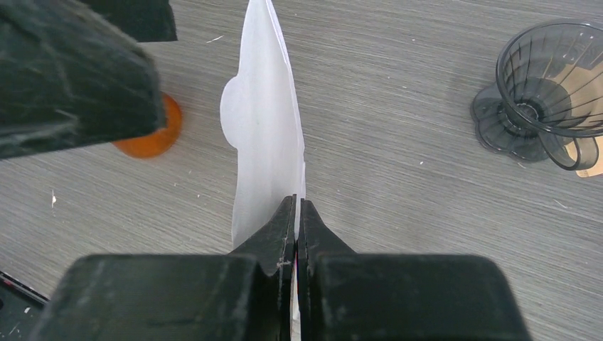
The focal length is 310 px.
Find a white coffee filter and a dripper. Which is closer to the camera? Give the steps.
White coffee filter: at (264, 136), depth: about 12.6 cm
Dripper: at (547, 85), depth: about 29.1 cm
Compare the depths: 12.6 < 29.1
Answer: white coffee filter
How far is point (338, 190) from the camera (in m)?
0.331
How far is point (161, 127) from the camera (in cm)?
6.0
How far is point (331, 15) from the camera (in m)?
0.394
